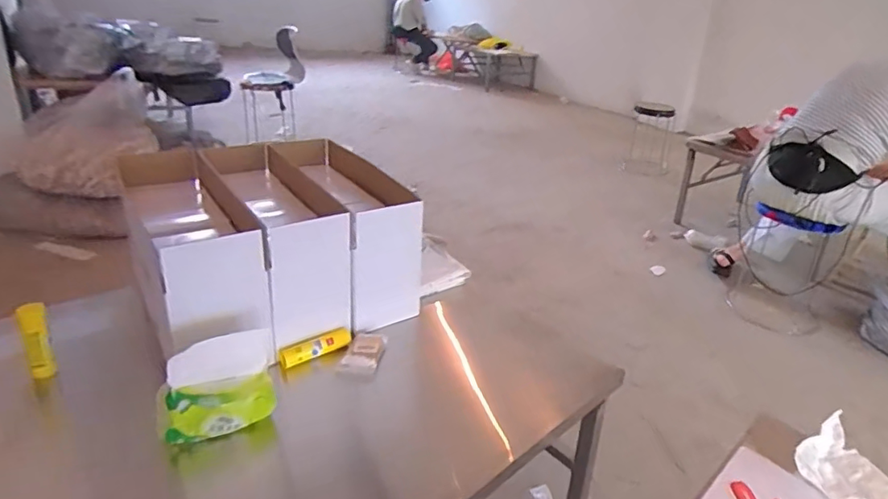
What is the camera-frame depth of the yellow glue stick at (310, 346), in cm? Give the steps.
Edge pixels: (278, 361), (351, 334)
Real span parallel to the image plane ≈ 13.1 cm
Span in the image = √((351 − 278)² + (361 − 334)²) = 78 px
Focal length ≈ 520 px
Distance = focal length × real span / span in the image = 520 × 13.1 / 78 = 87.3 cm
